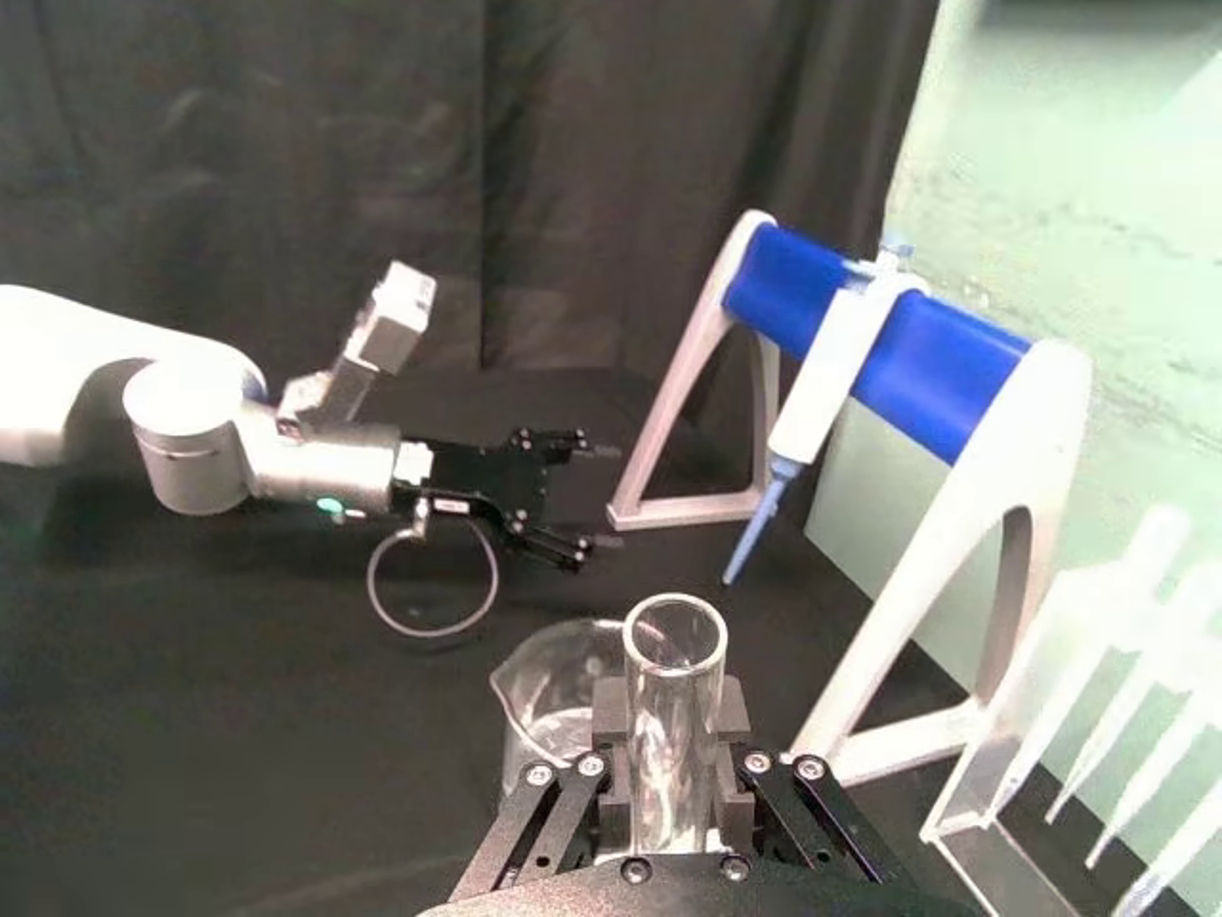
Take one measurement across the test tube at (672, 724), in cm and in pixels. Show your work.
Actual size ≈ 1.6 cm
Edges: (629, 724), (716, 724)
Size in pixels = 716 − 629 = 87 px
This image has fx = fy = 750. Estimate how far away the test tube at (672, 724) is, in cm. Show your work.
Depth = focal length × actual size / size in pixels = 750 × 1.6 / 87 = 13.8 cm
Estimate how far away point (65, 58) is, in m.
0.641
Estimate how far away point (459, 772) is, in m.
0.420
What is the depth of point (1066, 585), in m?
0.333
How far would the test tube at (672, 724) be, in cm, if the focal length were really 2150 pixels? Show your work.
Depth = focal length × actual size / size in pixels = 2150 × 1.6 / 87 = 39.5 cm
